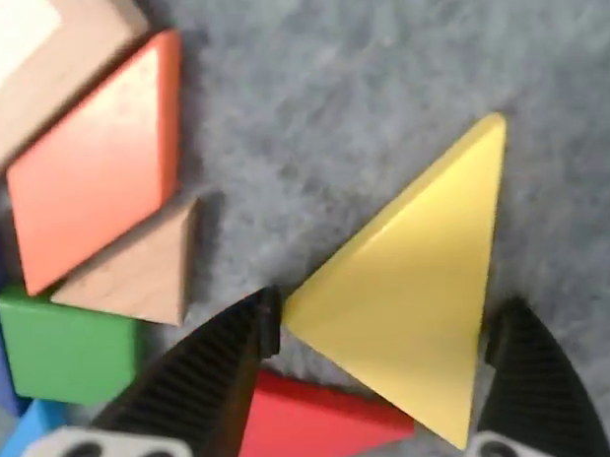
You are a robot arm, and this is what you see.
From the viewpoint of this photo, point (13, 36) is 8.5cm away.
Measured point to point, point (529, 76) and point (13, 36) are 9.9cm apart.
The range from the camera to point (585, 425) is 7.7cm.
